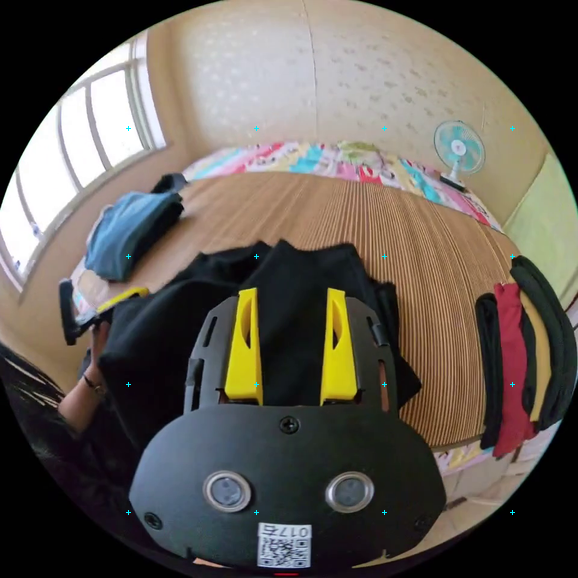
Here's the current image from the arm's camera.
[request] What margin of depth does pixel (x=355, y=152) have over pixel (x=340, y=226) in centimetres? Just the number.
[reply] 35.5
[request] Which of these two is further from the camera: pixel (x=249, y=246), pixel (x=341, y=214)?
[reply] pixel (x=341, y=214)
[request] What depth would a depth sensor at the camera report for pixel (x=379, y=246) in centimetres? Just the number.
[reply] 34.5
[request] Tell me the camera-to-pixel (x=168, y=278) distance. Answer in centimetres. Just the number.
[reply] 33.4
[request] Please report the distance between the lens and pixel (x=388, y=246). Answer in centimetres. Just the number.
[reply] 34.2
